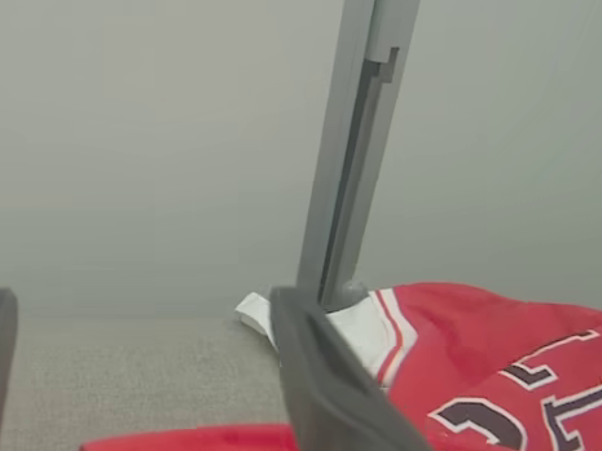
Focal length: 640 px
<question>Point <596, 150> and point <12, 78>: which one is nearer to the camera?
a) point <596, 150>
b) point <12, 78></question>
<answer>b</answer>
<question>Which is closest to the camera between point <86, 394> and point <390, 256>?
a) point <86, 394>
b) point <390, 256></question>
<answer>a</answer>
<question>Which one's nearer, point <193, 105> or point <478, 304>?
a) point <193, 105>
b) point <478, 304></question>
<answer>b</answer>
